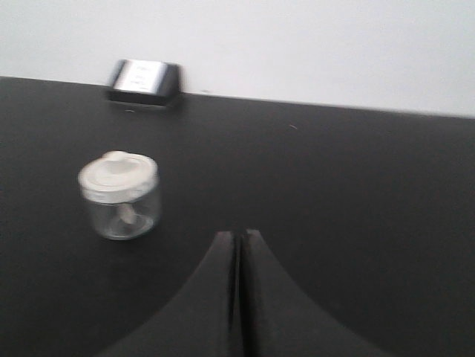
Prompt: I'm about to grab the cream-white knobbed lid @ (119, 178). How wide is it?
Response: 0.084m.

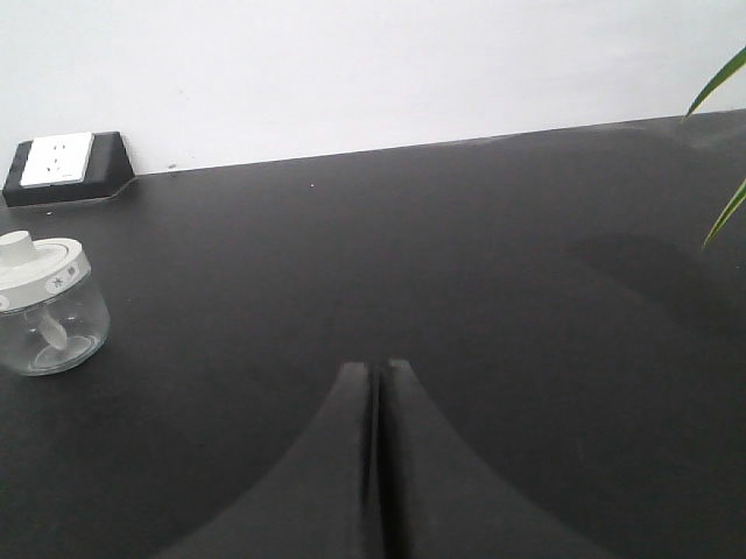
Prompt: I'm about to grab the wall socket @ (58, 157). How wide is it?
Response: 0.089m.

